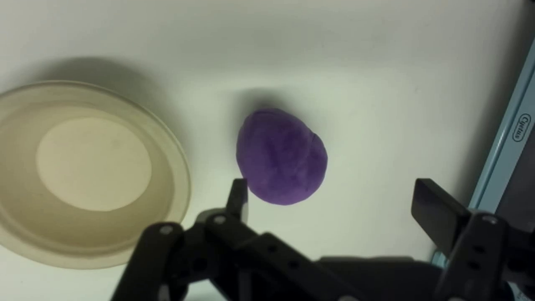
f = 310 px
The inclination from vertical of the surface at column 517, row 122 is 4 deg.
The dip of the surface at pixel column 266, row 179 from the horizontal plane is 27 deg.
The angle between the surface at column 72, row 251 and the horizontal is 56 deg.
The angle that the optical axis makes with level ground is 63 deg.
